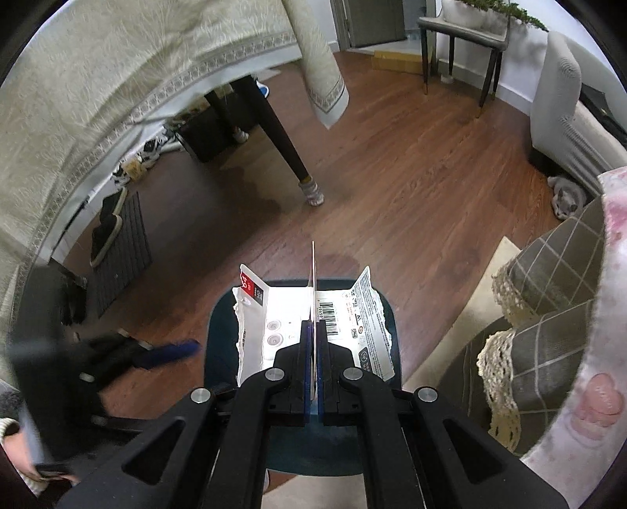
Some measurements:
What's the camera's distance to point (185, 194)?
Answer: I'd estimate 85.9 centimetres.
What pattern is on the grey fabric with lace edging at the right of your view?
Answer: It has a checked pattern of thin pale lines.
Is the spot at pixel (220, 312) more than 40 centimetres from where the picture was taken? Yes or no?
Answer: no
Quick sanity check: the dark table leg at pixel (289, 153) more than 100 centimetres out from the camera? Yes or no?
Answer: no
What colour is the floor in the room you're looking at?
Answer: The floor is reddish-brown.
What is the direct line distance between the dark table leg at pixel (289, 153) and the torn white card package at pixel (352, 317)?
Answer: I'd say 47.8 centimetres.
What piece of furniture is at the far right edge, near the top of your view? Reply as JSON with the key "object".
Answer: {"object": "armchair"}
